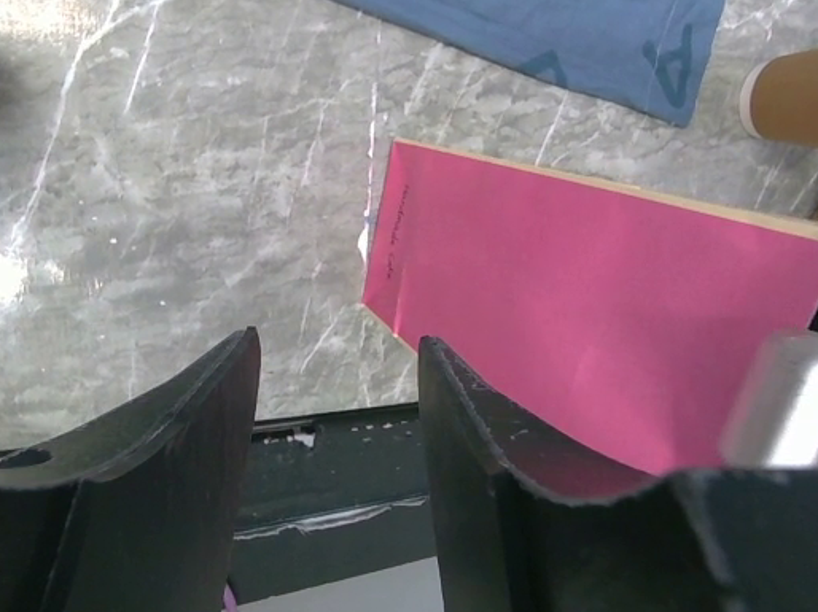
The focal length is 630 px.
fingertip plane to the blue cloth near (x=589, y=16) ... 12.6 inches
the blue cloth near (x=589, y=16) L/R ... Right
